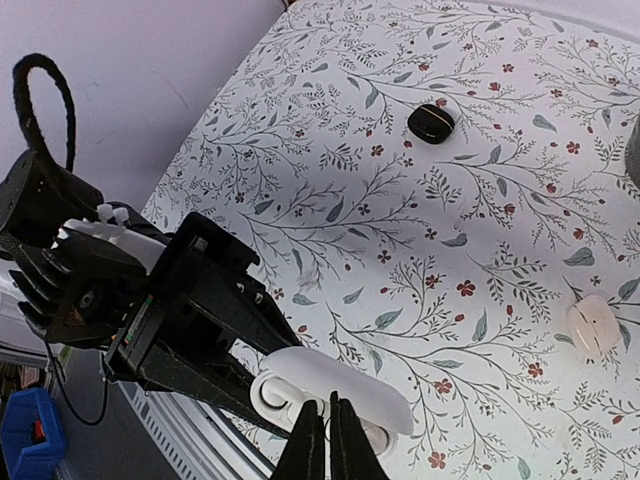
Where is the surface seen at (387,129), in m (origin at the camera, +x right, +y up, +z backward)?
(0.083, 0.136, -0.410)

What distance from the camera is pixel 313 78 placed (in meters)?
0.51

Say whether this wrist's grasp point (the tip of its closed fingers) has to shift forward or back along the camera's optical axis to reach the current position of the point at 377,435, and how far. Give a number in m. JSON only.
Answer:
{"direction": "forward", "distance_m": 0.027}

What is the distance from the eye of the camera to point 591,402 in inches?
8.39

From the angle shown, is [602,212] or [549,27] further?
[549,27]

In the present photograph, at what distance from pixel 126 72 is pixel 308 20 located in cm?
36.9

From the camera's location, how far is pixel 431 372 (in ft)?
0.96

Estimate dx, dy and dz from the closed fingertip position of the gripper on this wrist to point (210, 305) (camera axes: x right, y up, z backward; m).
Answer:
(-0.051, 0.022, -0.052)

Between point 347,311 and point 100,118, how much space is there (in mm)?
565

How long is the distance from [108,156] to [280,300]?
472 mm

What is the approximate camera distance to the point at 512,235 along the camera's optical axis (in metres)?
0.30

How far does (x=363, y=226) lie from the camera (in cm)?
37.8

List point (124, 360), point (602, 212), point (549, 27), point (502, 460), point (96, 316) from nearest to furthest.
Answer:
point (96, 316) → point (124, 360) → point (502, 460) → point (602, 212) → point (549, 27)

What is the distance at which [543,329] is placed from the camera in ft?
0.85

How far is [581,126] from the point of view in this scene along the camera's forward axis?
29.4 centimetres

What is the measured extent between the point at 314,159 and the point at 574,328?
0.36 meters

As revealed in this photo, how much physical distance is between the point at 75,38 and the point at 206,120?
30.6cm

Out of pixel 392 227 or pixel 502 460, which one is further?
pixel 392 227

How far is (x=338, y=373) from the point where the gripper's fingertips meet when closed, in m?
0.03

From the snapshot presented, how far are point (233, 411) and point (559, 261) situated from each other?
0.30m

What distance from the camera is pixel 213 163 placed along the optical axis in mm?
542

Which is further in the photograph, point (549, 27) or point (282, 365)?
point (549, 27)

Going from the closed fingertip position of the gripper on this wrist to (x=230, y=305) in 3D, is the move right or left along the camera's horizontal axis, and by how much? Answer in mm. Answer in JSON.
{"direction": "left", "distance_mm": 41}

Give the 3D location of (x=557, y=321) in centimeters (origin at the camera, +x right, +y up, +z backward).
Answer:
(21.7, -7.7, -25.5)

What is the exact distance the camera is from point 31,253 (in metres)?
0.08

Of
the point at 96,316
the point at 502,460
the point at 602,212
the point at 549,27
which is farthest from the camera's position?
the point at 549,27

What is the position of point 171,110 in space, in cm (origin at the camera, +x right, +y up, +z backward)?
(-31.4, 26.6, -63.4)
